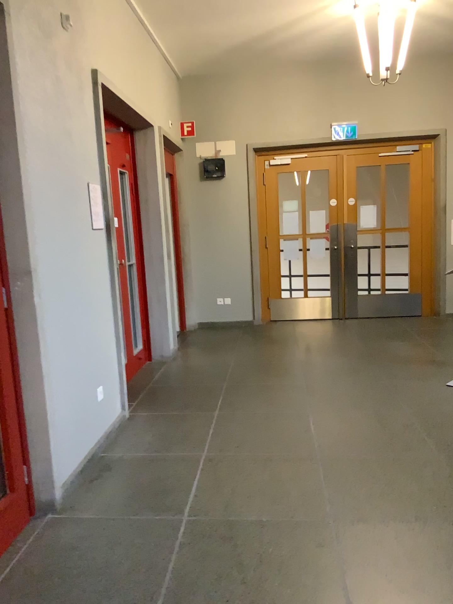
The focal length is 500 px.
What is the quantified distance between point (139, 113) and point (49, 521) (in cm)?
348

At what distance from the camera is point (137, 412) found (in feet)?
12.4

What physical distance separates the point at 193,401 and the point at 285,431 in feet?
3.01

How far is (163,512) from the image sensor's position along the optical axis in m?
2.46

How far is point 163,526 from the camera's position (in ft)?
7.70

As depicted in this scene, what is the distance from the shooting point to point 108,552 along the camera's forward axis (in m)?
2.17

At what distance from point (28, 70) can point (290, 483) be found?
2.48 m

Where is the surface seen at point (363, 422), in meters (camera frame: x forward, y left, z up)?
(3.44, -0.95, -0.87)

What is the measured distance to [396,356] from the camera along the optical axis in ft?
16.1

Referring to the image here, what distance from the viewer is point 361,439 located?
319 cm

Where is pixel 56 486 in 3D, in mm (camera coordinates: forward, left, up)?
(2570, 865, -977)

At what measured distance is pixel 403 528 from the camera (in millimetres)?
2256

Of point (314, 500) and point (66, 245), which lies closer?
point (314, 500)

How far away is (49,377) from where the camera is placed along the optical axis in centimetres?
251

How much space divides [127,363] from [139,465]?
1.71 metres

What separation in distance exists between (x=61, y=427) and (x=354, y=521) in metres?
1.54

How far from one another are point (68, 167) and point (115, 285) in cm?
118

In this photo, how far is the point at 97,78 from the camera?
3.49 m

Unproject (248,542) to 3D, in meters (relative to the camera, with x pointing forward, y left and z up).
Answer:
(2.20, -0.10, -1.08)

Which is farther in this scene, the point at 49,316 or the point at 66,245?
the point at 66,245
